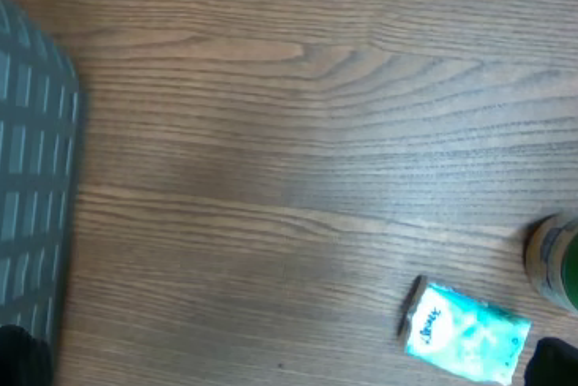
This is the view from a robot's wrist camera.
<question>Quick check: width of the teal packet?
[A] 0.027 m
[B] 0.007 m
[C] 0.051 m
[D] 0.014 m</question>
<answer>[C]</answer>
<question>Along its longest axis, how long is the teal packet?
[A] 0.078 m
[B] 0.038 m
[C] 0.019 m</question>
<answer>[A]</answer>
<question>What's the camera's distance to the teal packet?
[A] 0.343 m
[B] 0.173 m
[C] 0.087 m
[D] 0.682 m</question>
<answer>[A]</answer>
